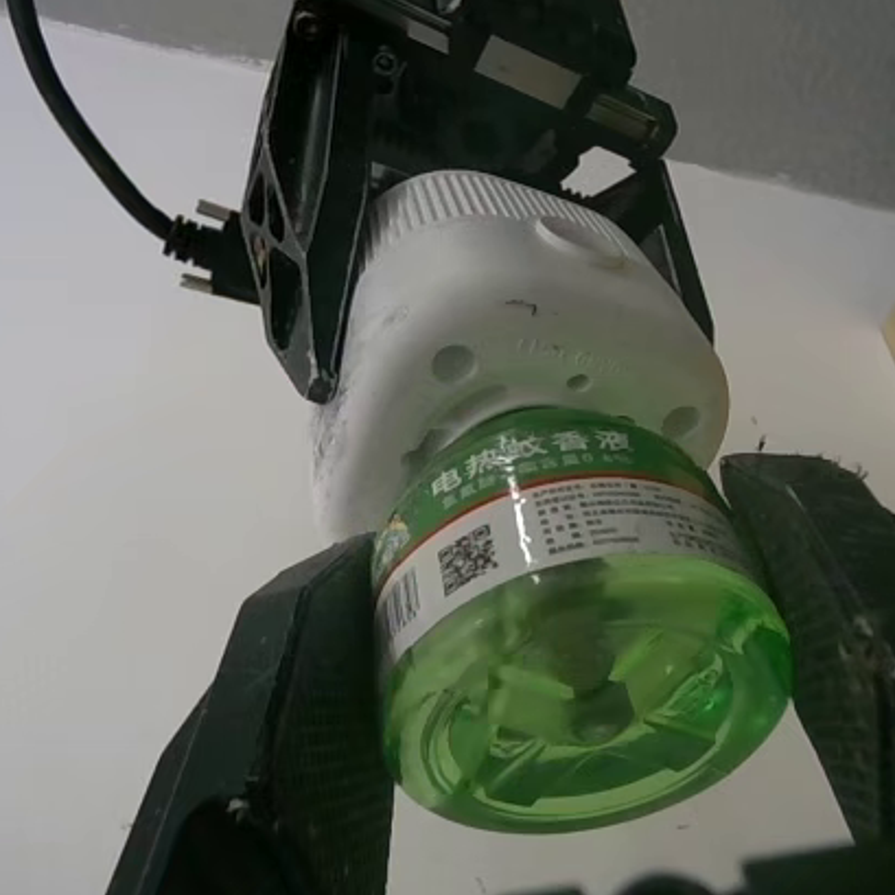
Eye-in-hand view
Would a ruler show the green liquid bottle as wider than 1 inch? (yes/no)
yes

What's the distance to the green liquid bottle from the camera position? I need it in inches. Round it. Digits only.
3

